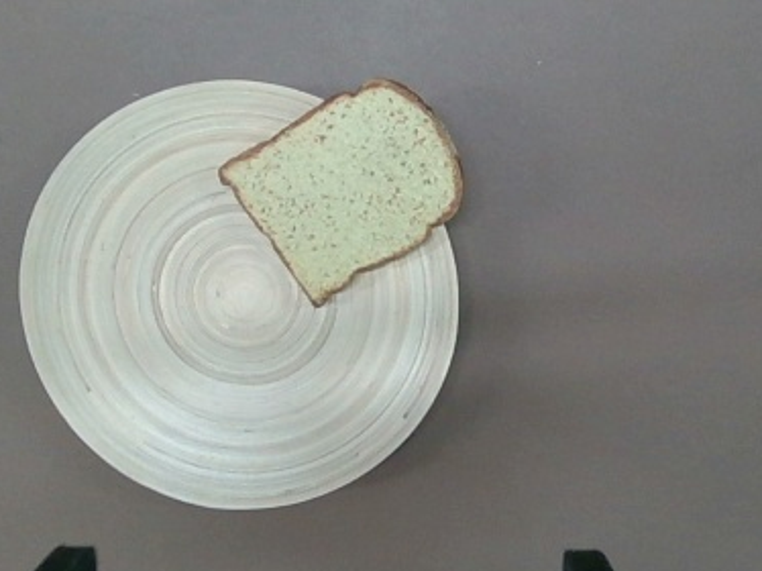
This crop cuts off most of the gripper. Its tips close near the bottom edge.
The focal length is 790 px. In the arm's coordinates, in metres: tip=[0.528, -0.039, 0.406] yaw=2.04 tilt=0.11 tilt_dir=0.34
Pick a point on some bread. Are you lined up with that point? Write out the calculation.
Bread: at (357, 182)
Spot straight below the gripper: (374, 254)
Gap right in the picture ~ -0.010 m
Gap up in the picture ~ 0.049 m
Picture right, in the arm's axes = (cos(yaw), sin(yaw)) = (cos(2.04), sin(2.04)) = (-0.452, 0.892)
Picture up, in the arm's axes = (-sin(yaw), cos(yaw)) = (-0.892, -0.452)
Move = gap right * picture right + gap up * picture up = -0.010 * (-0.452, 0.892) + 0.049 * (-0.892, -0.452) = (-0.039, -0.031) m
Target = tip + move = (0.528, -0.039) + (-0.039, -0.031) = (0.489, -0.070) m
Length of the move = sqrt((-0.039)**2 + (-0.031)**2) = 0.050 m
Lined up (within 0.02 m)? 0.050 >= 0.02, so no
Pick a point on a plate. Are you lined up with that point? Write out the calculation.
Plate: at (184, 355)
Spot straight below the gripper: (374, 254)
Gap right in the picture ~ -0.141 m
Gap up in the picture ~ -0.077 m
Picture right, in the arm's axes = (cos(yaw), sin(yaw)) = (cos(2.04), sin(2.04)) = (-0.452, 0.892)
Picture up, in the arm's axes = (-sin(yaw), cos(yaw)) = (-0.892, -0.452)
Move = gap right * picture right + gap up * picture up = -0.141 * (-0.452, 0.892) + (-0.077) * (-0.892, -0.452) = (0.132, -0.091) m
Target = tip + move = (0.528, -0.039) + (0.132, -0.091) = (0.660, -0.130) m
Length of the move = sqrt(0.132**2 + (-0.091)**2) = 0.160 m
Lined up (within 0.02 m)? 0.160 >= 0.02, so no
